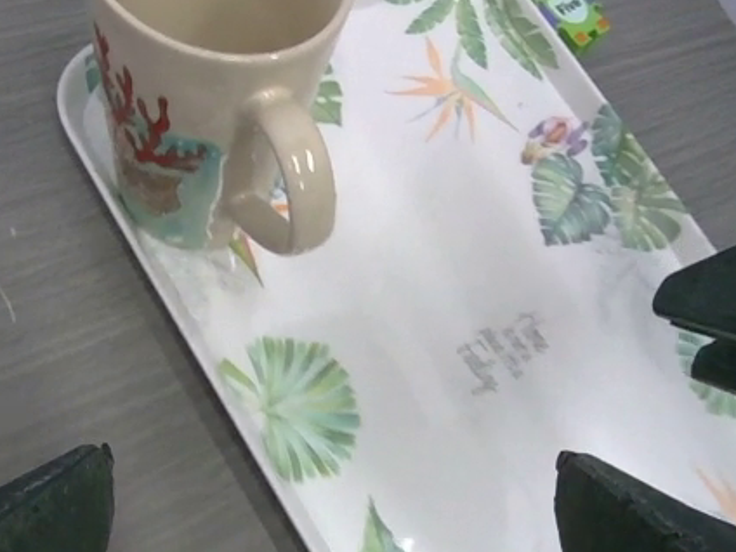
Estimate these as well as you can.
Prompt: Would at least one of these be false in the camera view: 'the mug is left of the gripper', 'the gripper is right of the mug'? Format: JSON
Response: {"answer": "no"}

Prompt: Compared with panning left, does panning the camera right carry more or less chance of the mug blocking the middle of the view? Format: JSON
Response: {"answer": "less"}

